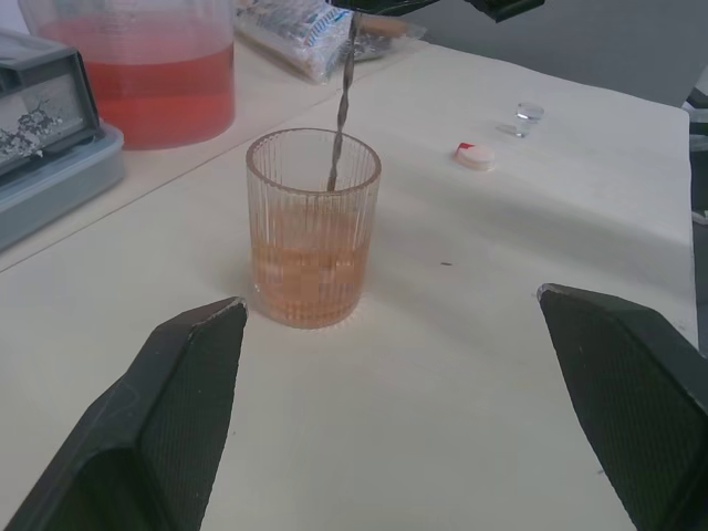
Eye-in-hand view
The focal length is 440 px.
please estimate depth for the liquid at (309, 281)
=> ~23.3 cm
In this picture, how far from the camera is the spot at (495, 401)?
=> ~22.9 cm
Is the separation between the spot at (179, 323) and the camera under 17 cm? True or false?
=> True
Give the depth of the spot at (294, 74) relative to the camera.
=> ~55.3 cm
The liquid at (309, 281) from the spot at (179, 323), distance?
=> ~15.7 cm
